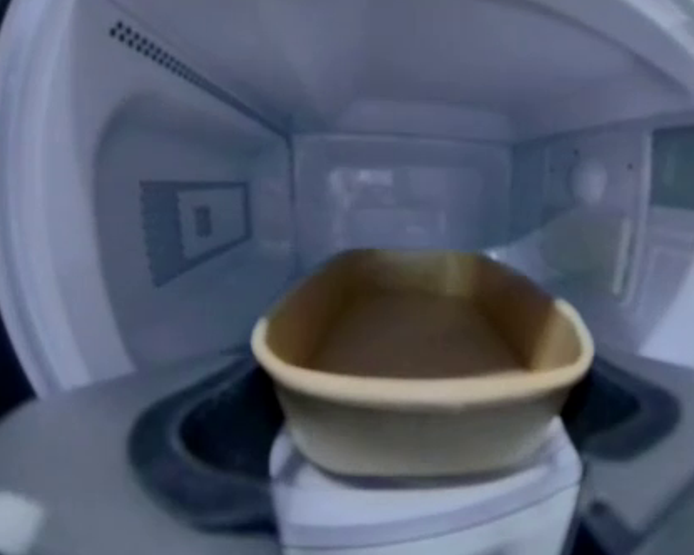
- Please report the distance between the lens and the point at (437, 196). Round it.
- 28 centimeters
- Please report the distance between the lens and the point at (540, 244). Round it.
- 22 centimeters
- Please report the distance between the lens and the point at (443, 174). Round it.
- 27 centimeters
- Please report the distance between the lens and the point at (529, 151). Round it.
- 21 centimeters
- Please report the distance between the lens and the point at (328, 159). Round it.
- 27 centimeters
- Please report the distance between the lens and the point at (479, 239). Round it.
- 30 centimeters
